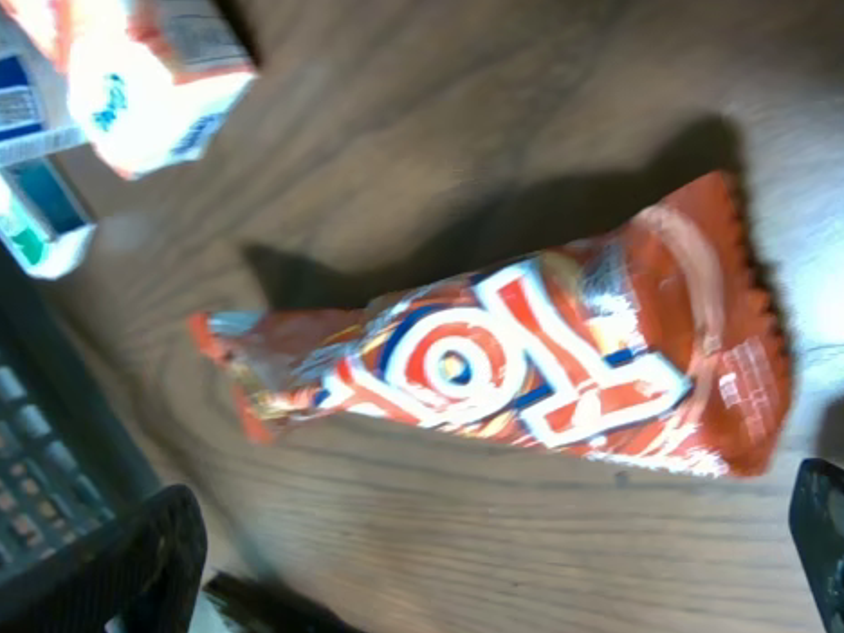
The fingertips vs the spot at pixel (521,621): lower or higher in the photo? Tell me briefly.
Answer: The fingertips are higher in the photo.
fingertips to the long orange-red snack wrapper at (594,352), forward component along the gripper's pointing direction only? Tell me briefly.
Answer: 0.9 centimetres.
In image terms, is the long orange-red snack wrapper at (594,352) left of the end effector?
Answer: No
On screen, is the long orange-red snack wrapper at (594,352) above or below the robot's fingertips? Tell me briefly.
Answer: In the camera image, the long orange-red snack wrapper at (594,352) is above the robot's fingertips.
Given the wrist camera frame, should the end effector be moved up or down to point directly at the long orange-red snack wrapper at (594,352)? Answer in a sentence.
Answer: Nudge it up.
